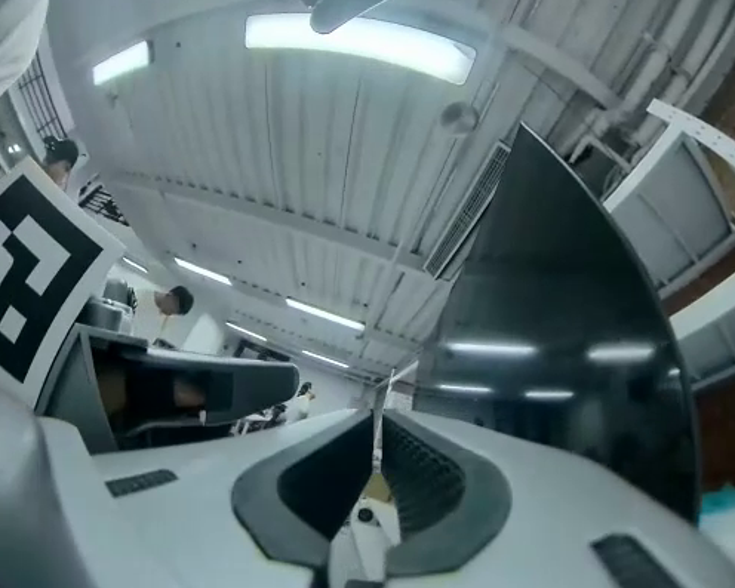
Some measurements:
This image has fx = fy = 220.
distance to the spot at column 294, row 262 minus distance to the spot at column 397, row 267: 0.7 m.
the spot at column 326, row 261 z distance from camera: 2.7 m.
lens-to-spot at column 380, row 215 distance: 2.0 m.
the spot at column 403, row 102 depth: 1.2 m.
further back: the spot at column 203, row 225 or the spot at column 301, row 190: The spot at column 203, row 225.
